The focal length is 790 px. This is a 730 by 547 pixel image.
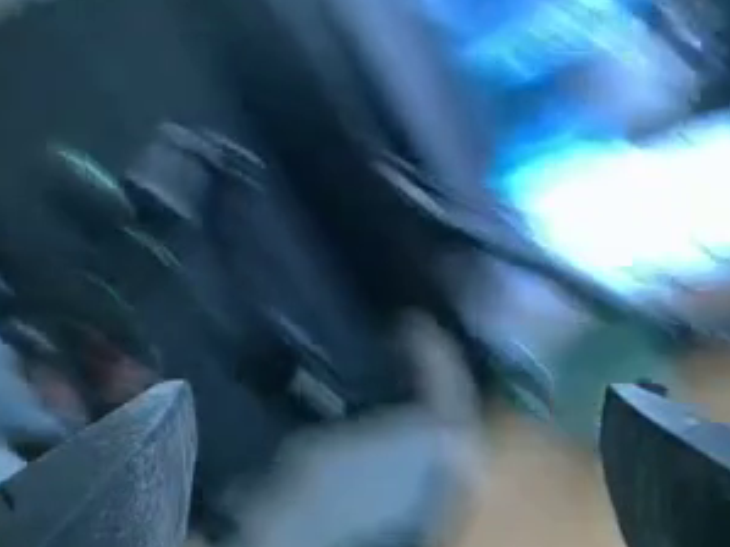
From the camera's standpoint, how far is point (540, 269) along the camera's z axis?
774 mm

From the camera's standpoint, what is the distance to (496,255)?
0.778m

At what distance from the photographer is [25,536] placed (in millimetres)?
64

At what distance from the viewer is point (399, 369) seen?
89.4 centimetres

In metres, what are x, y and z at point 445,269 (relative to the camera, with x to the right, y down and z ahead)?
(0.079, -0.003, 0.795)

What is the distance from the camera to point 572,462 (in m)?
0.726

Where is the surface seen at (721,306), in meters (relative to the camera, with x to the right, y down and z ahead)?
(0.331, 0.031, 0.748)

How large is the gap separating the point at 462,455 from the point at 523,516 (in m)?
0.114

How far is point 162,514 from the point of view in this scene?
0.295 ft

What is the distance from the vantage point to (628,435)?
99 millimetres

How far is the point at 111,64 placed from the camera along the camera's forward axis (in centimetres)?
219.8

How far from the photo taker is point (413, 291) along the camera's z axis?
82.8cm

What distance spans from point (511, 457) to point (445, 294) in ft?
0.569

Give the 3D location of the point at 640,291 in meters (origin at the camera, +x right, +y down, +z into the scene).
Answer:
(0.260, 0.018, 0.758)
